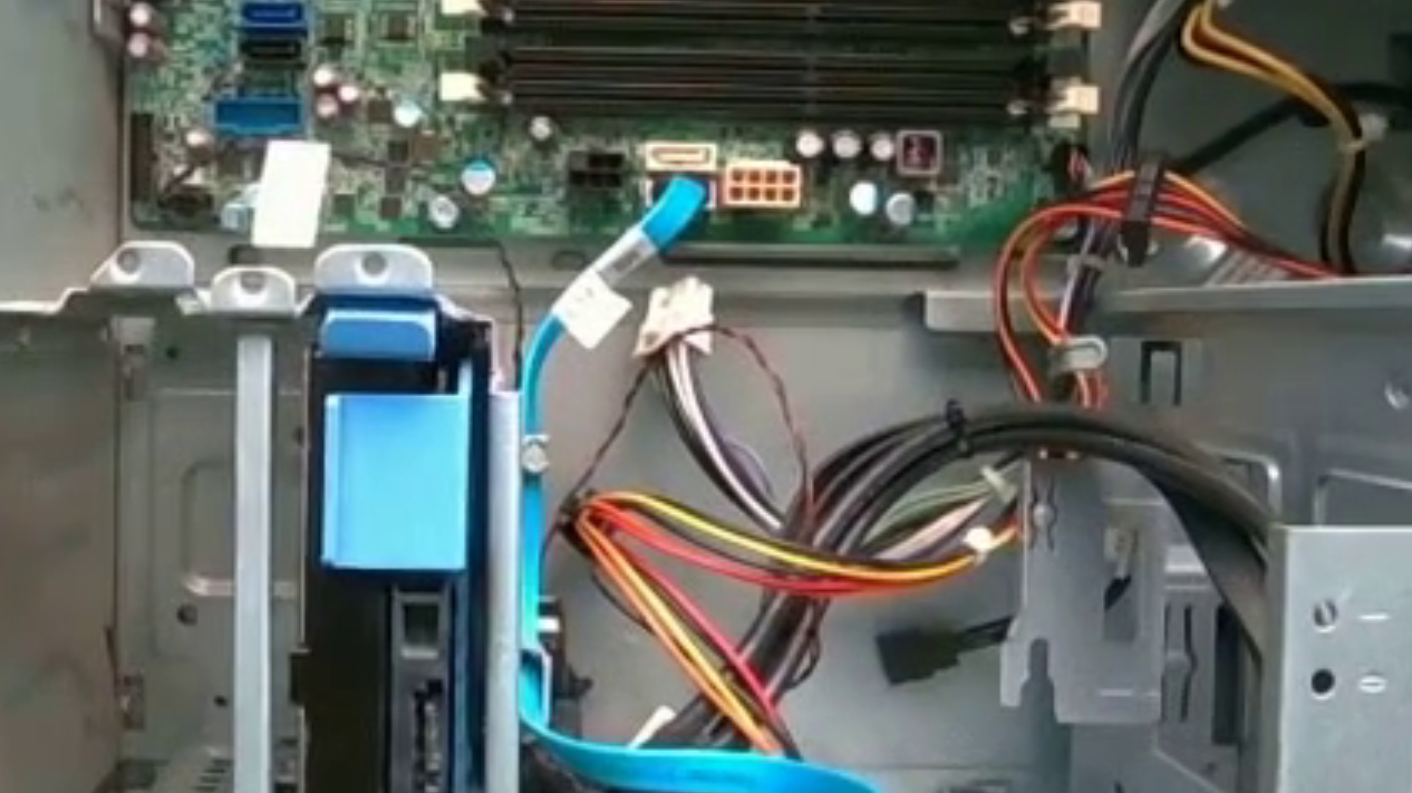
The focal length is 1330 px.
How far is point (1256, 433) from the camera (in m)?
0.26
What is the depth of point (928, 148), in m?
0.33
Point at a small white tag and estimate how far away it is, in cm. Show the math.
Pixel: (292, 175)
Endpoints: (283, 246), (299, 143)
Size in the image = sqrt((299 - 283)**2 + (246 - 143)**2) = 104 px
Actual size ~ 2.3 cm
Depth = focal length * actual size / size in the image = 1330 * 2.3 / 104 = 29.4 cm
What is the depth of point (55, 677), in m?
0.28
